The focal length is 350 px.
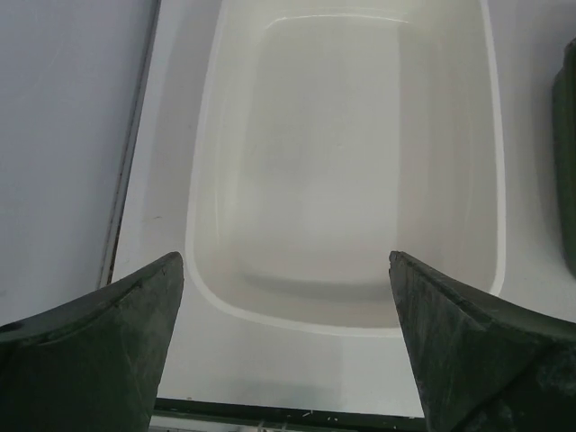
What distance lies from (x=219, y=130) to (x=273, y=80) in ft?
0.411

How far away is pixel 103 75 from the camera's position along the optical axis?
0.482 metres

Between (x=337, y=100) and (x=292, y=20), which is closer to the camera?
(x=337, y=100)

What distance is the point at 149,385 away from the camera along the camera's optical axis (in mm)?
113

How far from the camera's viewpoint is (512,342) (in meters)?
0.068

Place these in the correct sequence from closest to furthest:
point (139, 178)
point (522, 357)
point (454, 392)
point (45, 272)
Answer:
1. point (522, 357)
2. point (454, 392)
3. point (45, 272)
4. point (139, 178)

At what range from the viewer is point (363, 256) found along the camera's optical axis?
437mm

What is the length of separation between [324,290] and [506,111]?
1.137 ft

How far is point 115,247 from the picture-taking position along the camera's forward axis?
474 mm

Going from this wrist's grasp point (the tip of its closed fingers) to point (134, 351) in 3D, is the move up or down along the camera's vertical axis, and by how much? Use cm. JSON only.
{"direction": "down", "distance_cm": 2.1}

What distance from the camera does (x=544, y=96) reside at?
47.4 cm

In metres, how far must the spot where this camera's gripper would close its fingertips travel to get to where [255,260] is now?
0.299

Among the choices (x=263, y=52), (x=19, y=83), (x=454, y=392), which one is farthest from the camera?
(x=263, y=52)

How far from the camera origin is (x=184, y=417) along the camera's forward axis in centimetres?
40.8

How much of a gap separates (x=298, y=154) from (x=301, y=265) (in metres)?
0.148

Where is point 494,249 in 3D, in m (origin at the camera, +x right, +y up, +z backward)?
(0.204, -0.033, -0.348)

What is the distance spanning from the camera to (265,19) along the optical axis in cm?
51.4

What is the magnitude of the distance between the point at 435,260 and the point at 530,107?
256 millimetres

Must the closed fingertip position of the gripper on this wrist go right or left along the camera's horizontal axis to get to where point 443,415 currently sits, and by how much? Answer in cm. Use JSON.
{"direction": "right", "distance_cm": 4.6}

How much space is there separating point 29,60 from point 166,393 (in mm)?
398

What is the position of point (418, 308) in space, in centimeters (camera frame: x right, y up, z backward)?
(4.3, -3.1, -11.7)

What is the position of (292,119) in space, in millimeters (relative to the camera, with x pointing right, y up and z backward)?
(3, 135, -484)

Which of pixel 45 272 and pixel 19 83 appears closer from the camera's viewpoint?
pixel 19 83

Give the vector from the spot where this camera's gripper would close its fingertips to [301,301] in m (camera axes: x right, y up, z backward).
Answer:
(0.016, -0.084, -0.274)

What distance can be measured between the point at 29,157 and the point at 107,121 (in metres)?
0.148

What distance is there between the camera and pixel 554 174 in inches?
17.69

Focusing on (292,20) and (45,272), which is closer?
(45,272)
